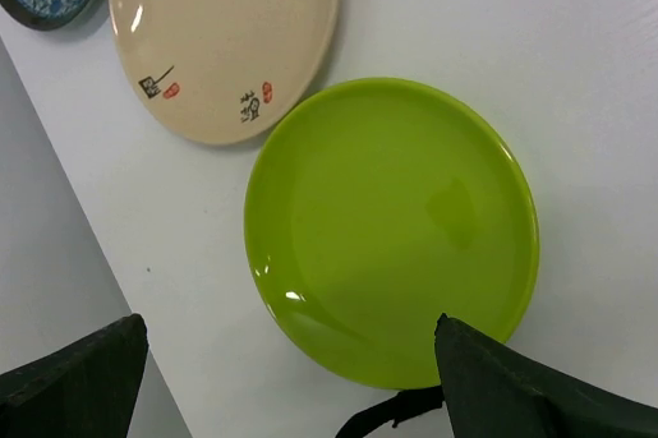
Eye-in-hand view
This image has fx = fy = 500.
<question>From the tips of the fingers, how far forward along the approach axis is the beige plate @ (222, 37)?</question>
<answer>0.185 m.</answer>
<question>Should the hand be moved left or right to match up with the beige plate?</question>
<answer>Left.</answer>
